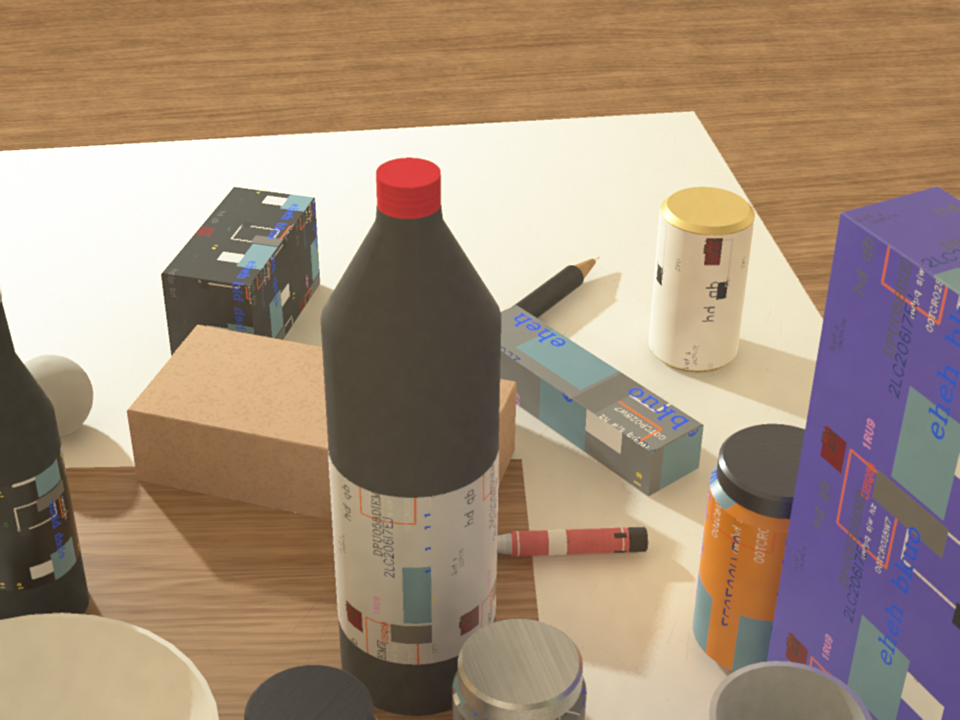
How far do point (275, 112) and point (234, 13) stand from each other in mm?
540

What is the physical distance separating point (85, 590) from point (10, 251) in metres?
0.440

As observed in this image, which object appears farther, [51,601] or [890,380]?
[51,601]

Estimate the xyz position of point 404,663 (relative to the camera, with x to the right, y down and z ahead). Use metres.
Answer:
(-0.040, 0.162, 0.806)

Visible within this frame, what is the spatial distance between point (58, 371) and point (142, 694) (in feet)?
0.912

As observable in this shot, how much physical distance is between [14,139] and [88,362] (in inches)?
76.31

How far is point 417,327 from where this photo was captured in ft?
2.282

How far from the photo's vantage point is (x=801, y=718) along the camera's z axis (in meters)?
0.732

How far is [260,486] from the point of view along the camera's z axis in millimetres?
964

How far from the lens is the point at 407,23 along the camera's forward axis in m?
3.395

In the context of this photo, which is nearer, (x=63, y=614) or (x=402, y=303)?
(x=402, y=303)

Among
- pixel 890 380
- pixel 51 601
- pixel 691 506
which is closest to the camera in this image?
pixel 890 380

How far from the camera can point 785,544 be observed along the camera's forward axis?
0.793 meters

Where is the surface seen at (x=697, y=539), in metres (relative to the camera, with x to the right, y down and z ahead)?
(0.137, 0.113, 0.953)

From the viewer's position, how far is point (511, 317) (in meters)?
1.094

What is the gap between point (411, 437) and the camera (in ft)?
2.363

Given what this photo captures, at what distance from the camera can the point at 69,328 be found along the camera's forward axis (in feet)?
3.756

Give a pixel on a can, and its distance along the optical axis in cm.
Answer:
(700,278), 105.5 cm
